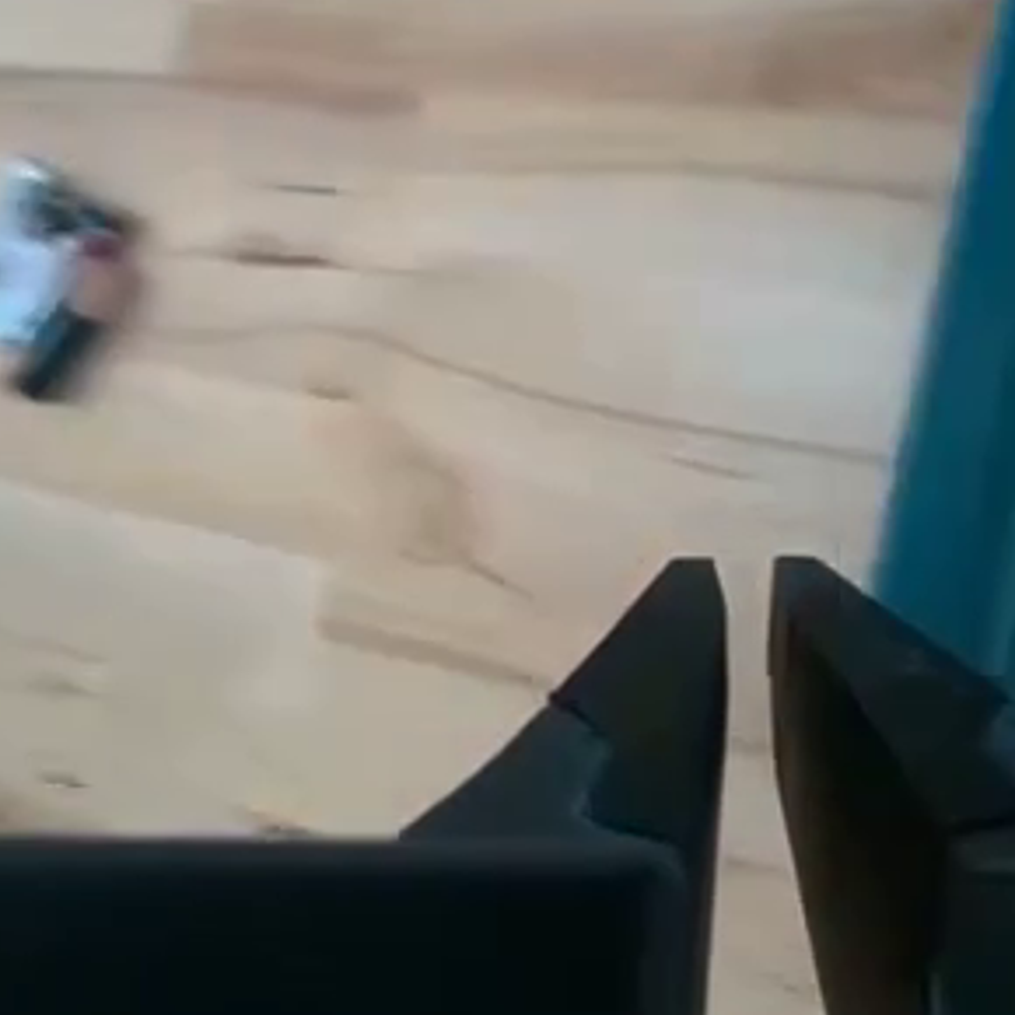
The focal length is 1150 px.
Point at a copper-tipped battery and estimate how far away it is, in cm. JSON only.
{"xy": [99, 299], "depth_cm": 34.3}
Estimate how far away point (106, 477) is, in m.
0.345
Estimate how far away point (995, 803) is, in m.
0.063
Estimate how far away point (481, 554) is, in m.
0.295
